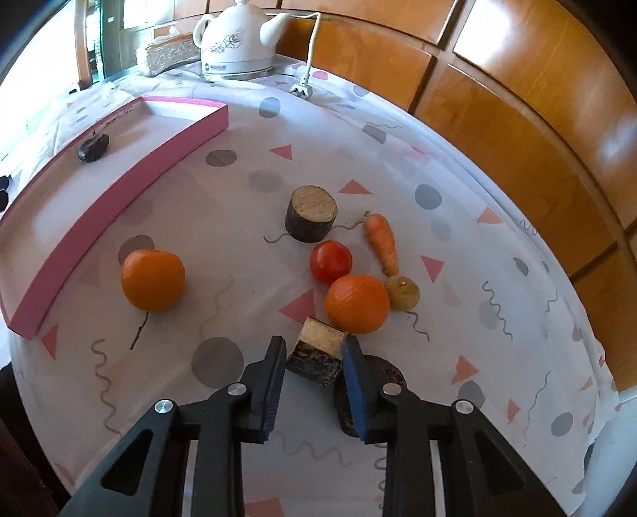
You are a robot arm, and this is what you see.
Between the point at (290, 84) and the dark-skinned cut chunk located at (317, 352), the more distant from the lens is the point at (290, 84).
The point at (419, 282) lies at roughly 7.5 inches from the camera.
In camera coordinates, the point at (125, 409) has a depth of 3.9 inches.
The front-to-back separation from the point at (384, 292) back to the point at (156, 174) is 1.3 inches.
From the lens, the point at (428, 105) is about 11.1 inches away.
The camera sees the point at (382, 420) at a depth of 2.6 inches.
